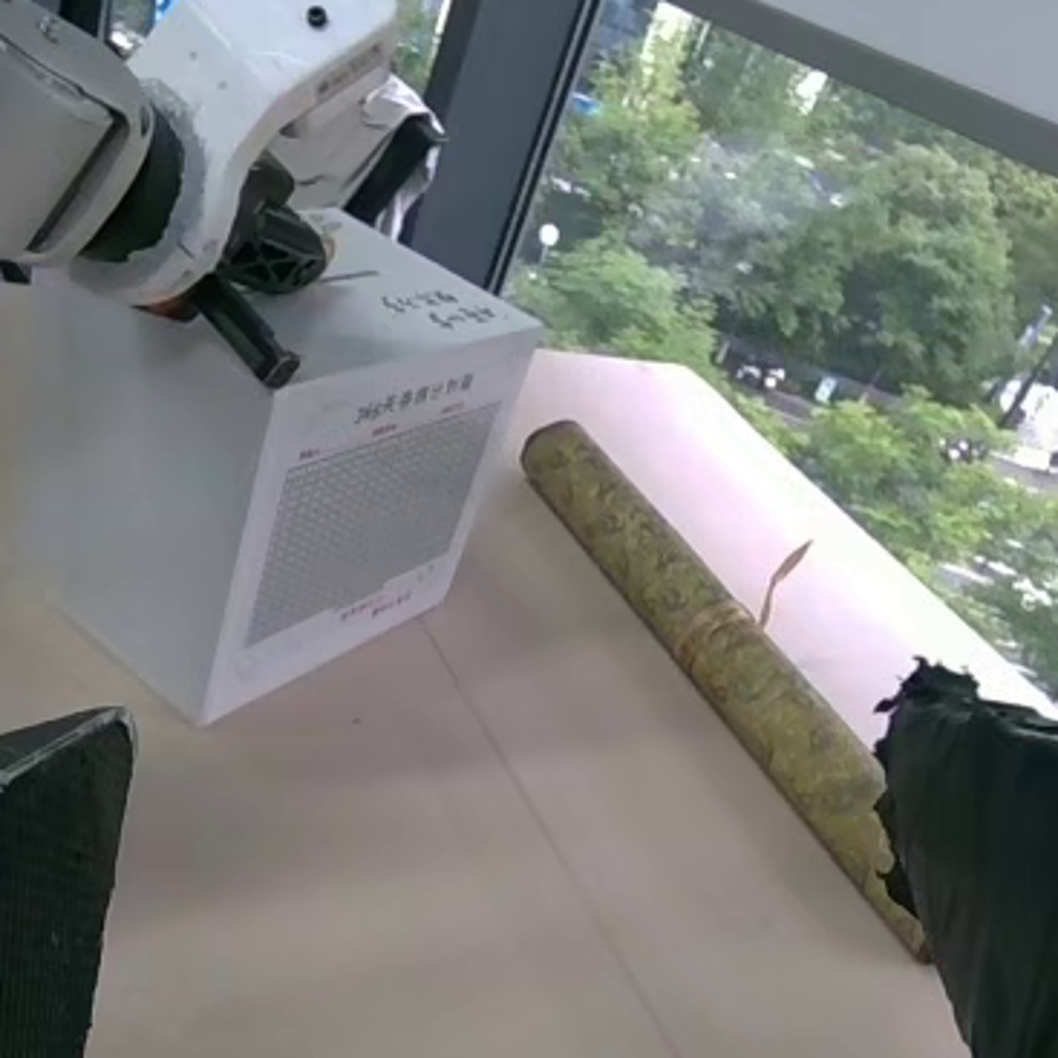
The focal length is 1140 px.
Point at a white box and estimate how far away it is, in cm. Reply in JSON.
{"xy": [232, 531], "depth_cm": 38.3}
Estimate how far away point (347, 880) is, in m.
0.387
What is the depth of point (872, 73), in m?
0.645
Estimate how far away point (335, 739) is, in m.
0.440
